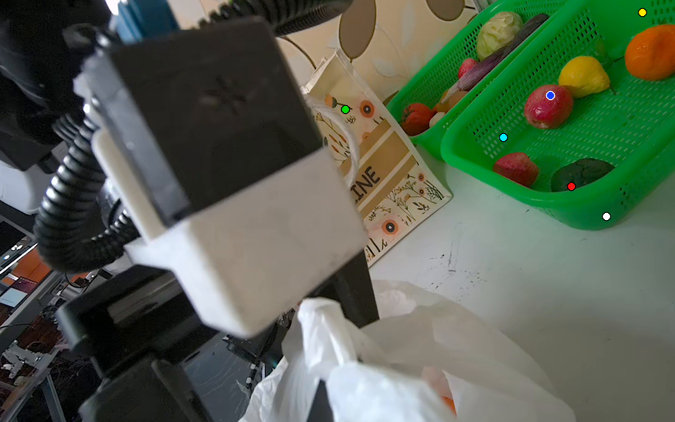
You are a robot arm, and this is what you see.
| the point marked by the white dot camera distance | 0.32 m |
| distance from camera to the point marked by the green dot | 0.49 m |
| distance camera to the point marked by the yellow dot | 0.43 m |
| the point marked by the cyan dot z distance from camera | 0.49 m |
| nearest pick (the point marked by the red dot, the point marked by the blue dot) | the point marked by the red dot |
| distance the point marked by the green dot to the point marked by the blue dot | 0.30 m |
